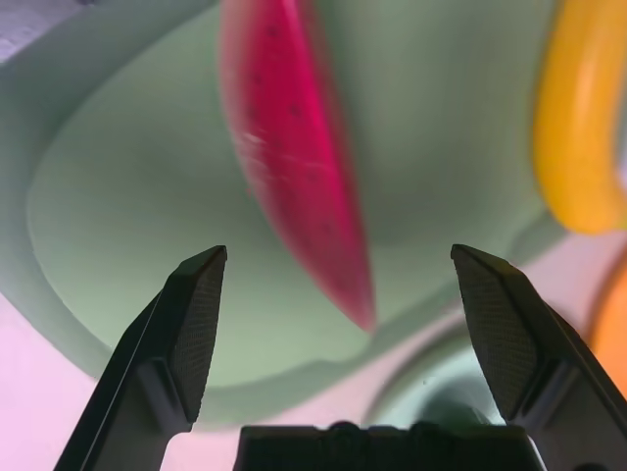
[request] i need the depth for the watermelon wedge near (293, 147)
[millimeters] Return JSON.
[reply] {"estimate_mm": 170}
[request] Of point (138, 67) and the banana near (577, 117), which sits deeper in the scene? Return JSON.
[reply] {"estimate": "banana near (577, 117)"}
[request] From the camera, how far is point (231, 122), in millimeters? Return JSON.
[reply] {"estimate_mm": 161}
